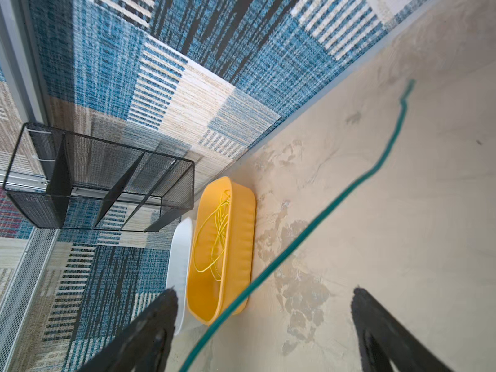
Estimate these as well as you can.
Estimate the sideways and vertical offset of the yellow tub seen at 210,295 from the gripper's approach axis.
To line the gripper up with the yellow tub seen at 210,295 in its own frame, it should move 11.2 centimeters left and 31.7 centimeters down.
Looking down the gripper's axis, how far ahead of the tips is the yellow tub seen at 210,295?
Projected onto the approach axis, the distance from the fingertips to the yellow tub seen at 210,295 comes to 24.2 centimeters.
